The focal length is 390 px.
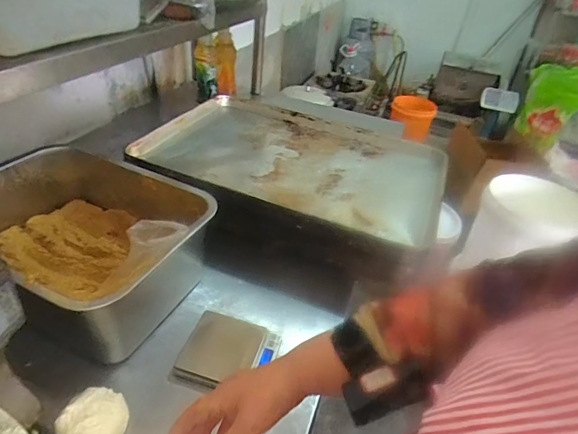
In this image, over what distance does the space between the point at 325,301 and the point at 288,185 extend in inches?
9.31

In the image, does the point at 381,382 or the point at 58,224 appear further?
the point at 58,224

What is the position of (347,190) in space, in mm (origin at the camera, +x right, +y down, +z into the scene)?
(115, -53, 772)

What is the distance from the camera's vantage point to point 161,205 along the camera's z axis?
655 millimetres

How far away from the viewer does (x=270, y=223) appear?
67.6 centimetres

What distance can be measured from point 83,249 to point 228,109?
544mm

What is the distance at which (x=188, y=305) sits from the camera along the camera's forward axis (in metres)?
0.61

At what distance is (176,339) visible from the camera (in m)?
0.58

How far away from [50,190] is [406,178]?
69.9 cm

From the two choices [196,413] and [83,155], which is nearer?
[196,413]

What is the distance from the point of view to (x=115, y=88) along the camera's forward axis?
43.87 inches

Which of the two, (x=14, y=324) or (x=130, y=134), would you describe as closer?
(x=14, y=324)

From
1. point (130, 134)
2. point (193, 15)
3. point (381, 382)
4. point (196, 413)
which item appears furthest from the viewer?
point (130, 134)

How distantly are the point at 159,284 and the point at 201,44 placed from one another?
2.689 feet

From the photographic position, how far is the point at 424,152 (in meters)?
0.93

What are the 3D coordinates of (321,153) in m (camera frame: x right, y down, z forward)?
(0.074, -0.142, 0.878)

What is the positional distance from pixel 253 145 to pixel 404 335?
640 millimetres

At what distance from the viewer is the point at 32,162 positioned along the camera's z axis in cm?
63.3

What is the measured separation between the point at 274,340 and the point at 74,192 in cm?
45.1

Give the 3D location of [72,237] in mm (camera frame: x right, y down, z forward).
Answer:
(-351, 34, 631)

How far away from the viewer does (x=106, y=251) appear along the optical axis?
624 mm

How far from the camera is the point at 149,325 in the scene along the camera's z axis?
56.1 cm

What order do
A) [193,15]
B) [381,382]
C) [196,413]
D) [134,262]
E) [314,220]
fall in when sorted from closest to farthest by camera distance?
[381,382] → [196,413] → [134,262] → [314,220] → [193,15]
